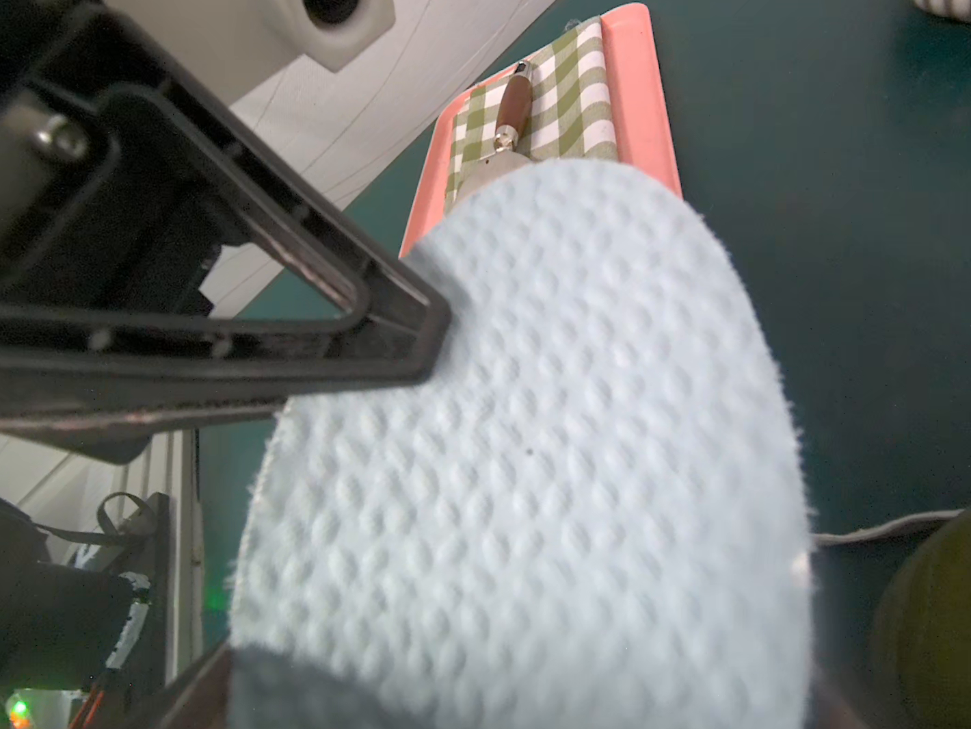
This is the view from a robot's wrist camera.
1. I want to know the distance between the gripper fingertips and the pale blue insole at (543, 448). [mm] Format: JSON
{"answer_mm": 48}
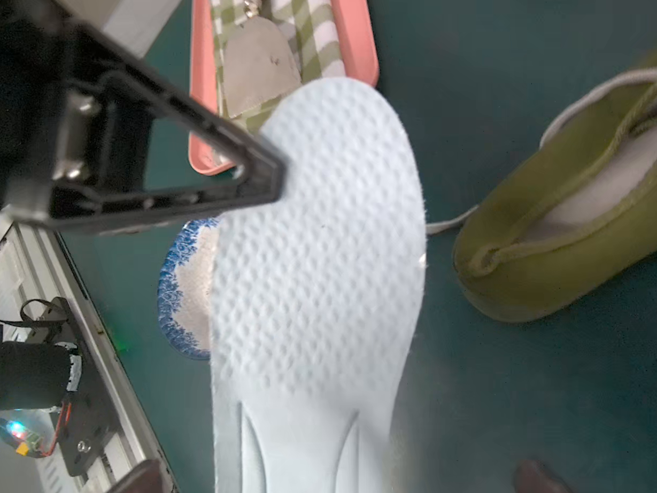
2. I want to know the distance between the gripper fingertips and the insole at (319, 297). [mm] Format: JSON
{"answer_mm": 62}
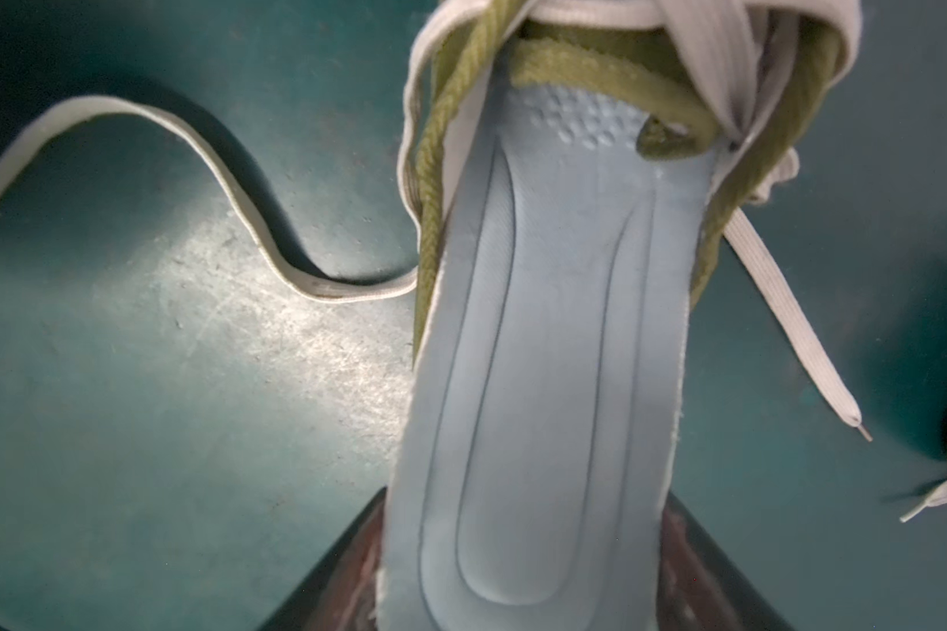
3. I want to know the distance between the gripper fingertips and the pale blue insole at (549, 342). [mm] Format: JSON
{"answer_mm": 42}
